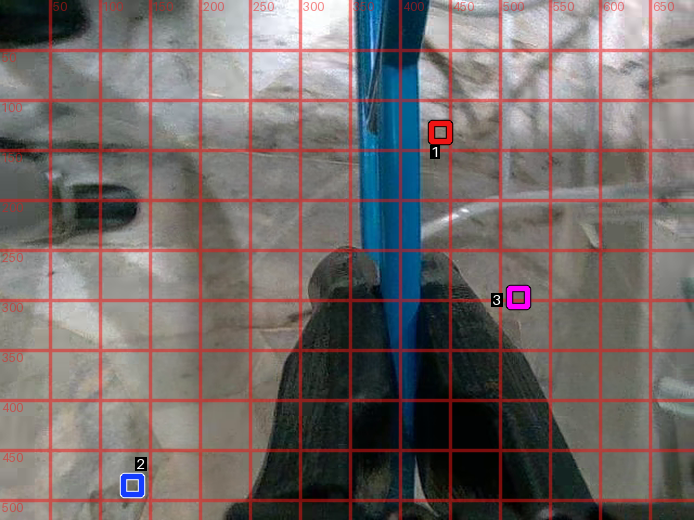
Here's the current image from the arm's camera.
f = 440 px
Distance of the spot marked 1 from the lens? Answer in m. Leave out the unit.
0.837
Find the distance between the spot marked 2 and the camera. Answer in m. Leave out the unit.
0.695
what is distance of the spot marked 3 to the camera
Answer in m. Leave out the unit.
0.923
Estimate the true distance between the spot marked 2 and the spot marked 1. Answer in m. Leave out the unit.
0.808
